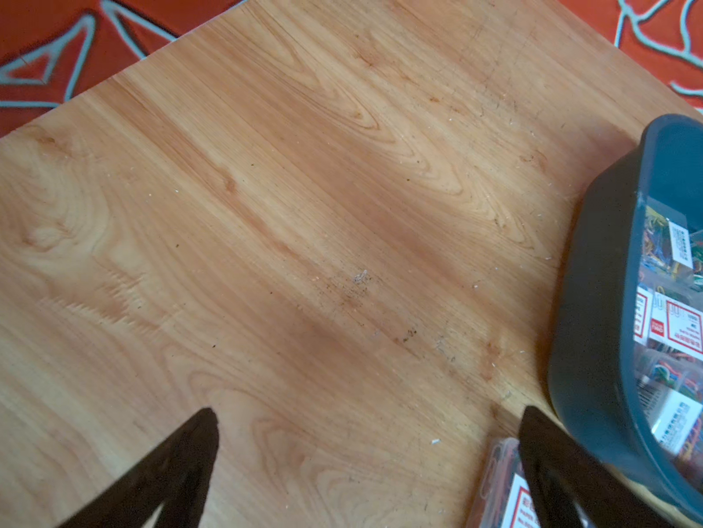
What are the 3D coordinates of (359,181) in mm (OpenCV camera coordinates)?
(6, -60, 225)

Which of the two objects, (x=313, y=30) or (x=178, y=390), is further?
(x=313, y=30)

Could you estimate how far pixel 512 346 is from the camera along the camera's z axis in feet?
0.676

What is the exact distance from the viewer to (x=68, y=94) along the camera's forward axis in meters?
0.251

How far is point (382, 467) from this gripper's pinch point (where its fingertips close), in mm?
97

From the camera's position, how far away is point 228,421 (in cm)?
16.6

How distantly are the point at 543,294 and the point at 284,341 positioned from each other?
196 mm

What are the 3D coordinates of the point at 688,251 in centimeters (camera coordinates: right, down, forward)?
(27.3, -1.0, 22.4)

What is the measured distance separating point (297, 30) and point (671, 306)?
0.364 m

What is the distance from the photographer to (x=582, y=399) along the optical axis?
6.30 inches

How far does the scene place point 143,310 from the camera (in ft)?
0.577

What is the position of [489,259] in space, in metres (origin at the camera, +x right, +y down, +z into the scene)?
(0.108, -0.004, 0.224)

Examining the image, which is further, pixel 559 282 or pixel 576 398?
pixel 559 282

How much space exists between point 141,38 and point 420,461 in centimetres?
37.7

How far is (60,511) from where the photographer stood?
0.146 m

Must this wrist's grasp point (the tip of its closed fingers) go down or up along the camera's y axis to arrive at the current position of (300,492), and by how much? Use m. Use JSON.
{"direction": "down", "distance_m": 0.065}

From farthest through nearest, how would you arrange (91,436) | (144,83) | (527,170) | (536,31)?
(536,31)
(527,170)
(144,83)
(91,436)

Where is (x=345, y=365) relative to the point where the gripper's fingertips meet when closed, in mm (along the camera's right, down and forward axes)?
(-9, 11, 88)

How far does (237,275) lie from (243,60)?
0.556 ft

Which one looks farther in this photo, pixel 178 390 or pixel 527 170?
pixel 527 170

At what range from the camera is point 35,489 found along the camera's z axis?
0.146 m

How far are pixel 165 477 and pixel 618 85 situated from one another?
0.504 metres

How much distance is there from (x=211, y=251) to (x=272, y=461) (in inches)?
4.70

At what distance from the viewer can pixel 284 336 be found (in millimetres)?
183

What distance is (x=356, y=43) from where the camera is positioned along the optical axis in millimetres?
268

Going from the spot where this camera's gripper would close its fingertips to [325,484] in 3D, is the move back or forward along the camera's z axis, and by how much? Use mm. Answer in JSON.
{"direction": "forward", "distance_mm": 68}

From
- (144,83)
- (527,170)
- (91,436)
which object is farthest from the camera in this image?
(527,170)
